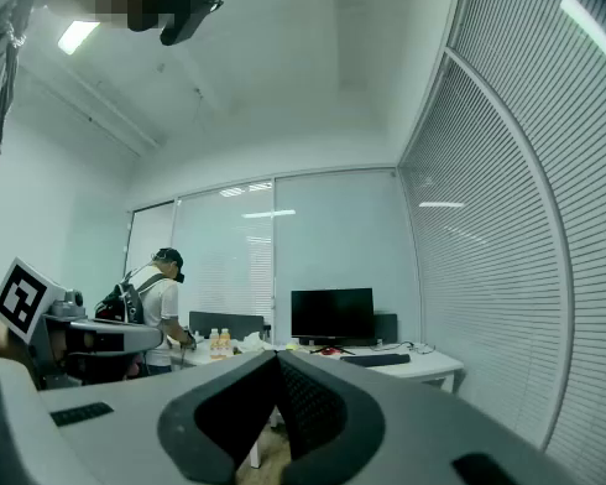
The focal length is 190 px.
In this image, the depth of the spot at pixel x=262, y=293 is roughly 158.2 centimeters.
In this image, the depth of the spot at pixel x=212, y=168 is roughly 208.3 centimeters.
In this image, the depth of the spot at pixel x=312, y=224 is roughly 173.4 centimeters.
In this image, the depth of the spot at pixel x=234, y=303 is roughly 158.0 centimeters.
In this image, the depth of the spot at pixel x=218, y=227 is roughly 183.6 centimeters.
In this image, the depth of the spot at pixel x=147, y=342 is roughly 14.1 centimeters.
